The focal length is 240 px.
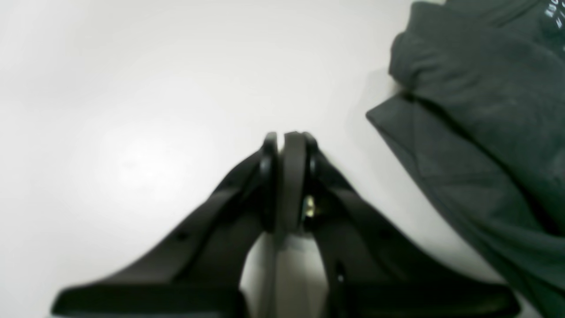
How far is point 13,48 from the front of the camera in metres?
0.168

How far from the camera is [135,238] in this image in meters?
0.134

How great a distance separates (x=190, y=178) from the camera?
14.2 cm

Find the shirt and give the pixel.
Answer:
[485, 114]
